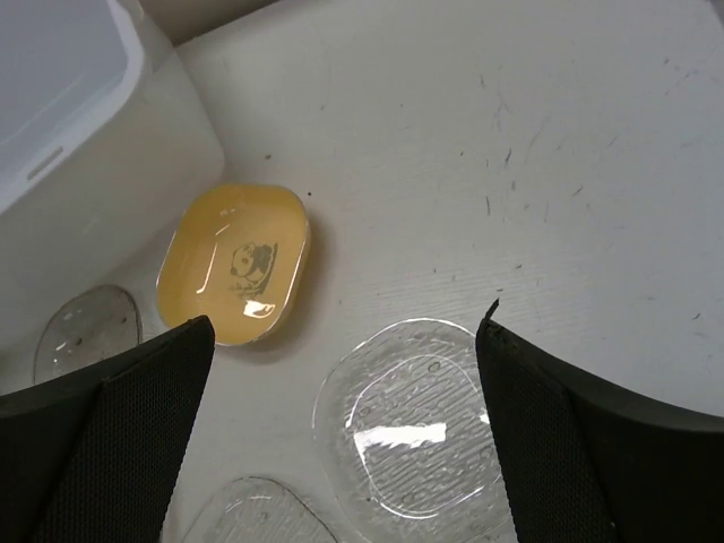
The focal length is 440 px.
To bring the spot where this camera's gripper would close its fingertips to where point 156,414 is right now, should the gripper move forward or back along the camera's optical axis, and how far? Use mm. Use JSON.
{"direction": "back", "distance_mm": 41}

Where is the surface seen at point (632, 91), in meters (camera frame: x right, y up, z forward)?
(0.204, 0.141, 0.330)

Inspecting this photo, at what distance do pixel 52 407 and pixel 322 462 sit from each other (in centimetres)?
28.1

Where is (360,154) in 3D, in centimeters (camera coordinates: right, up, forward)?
(-0.2, 11.3, 40.5)

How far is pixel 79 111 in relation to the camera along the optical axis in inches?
22.90

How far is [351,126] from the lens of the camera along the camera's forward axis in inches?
16.50

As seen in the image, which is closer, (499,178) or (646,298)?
(646,298)

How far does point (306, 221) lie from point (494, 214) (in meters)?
0.151

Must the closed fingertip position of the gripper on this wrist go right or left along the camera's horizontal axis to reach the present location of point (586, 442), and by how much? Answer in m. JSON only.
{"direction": "right", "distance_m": 0.045}

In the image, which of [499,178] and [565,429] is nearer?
[565,429]

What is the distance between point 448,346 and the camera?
1.055 ft

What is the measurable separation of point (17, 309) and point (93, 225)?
0.143m

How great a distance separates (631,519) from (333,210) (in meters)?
0.350

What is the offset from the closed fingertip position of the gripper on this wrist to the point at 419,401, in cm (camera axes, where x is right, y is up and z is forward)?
(4.7, -7.1, 16.8)

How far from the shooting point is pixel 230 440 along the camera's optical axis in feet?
1.194

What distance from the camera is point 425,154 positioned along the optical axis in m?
0.379

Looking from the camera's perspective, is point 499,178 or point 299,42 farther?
point 299,42

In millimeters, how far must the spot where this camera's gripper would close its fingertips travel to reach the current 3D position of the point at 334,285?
224

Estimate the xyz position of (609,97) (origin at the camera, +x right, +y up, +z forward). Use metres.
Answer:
(0.189, 0.138, 0.335)

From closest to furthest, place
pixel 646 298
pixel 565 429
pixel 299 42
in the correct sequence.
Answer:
1. pixel 565 429
2. pixel 646 298
3. pixel 299 42

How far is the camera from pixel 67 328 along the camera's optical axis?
479mm

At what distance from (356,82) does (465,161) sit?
14.9 centimetres

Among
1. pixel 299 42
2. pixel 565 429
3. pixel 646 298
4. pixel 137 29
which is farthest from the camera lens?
pixel 299 42

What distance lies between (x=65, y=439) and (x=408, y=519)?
0.888 ft

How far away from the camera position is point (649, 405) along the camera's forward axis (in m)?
0.079

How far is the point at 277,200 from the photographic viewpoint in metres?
0.396

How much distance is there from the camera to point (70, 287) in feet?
1.526
